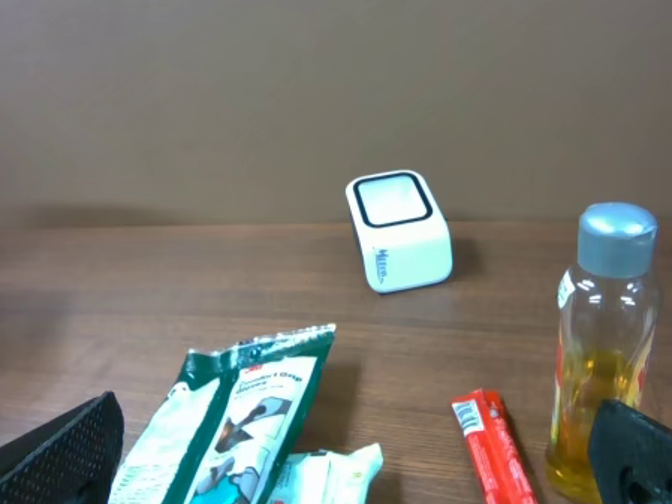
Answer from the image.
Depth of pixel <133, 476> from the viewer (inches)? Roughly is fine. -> Roughly 12 in
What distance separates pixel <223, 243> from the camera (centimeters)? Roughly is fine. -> Roughly 67 cm
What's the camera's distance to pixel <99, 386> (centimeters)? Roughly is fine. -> Roughly 43 cm
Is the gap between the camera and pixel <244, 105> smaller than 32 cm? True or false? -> False
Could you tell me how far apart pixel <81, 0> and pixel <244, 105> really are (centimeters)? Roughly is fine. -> Roughly 25 cm
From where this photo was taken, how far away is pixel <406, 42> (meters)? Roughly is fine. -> Roughly 0.54 m
